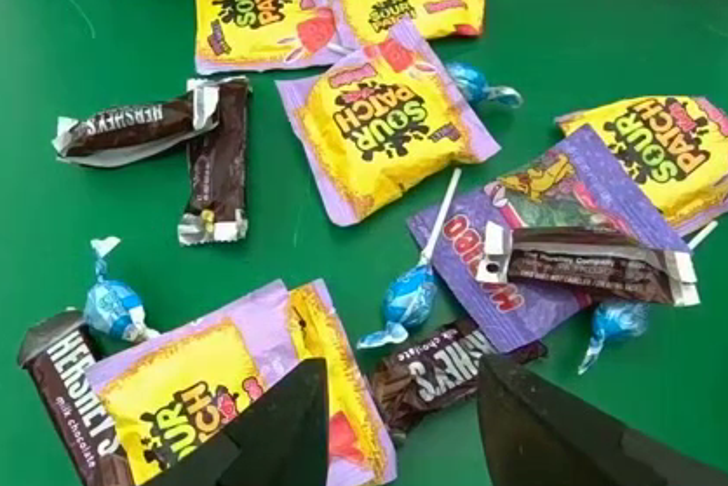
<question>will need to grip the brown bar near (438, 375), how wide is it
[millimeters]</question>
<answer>roughly 26mm</answer>
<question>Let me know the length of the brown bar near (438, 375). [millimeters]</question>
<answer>I'd guess 48mm.</answer>
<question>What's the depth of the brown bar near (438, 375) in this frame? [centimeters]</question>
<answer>The camera is 20cm from the brown bar near (438, 375).</answer>
